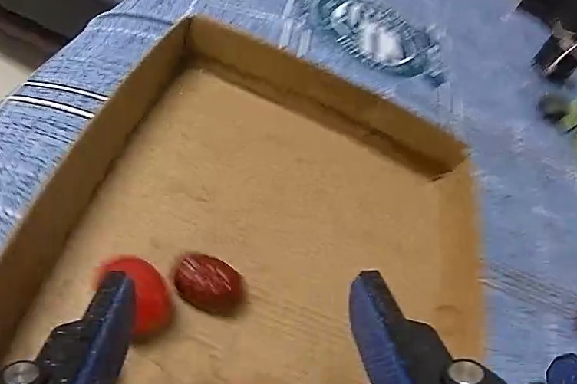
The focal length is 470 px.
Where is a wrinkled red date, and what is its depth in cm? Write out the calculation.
Pixel: (206, 279)
Edges: (174, 269), (242, 297)
Span in the image = √((242 − 174)² + (297 − 269)²) = 74 px
Physical span ≈ 3.2 cm
Distance from the camera = focal length × physical span / span in the image = 470 × 3.2 / 74 = 20.3 cm
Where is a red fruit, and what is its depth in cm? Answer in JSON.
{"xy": [154, 310], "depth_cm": 17.3}
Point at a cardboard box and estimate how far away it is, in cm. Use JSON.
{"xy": [227, 148], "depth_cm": 26.4}
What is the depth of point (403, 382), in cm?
7.7
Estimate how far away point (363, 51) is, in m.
0.39
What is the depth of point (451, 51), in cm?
45.3
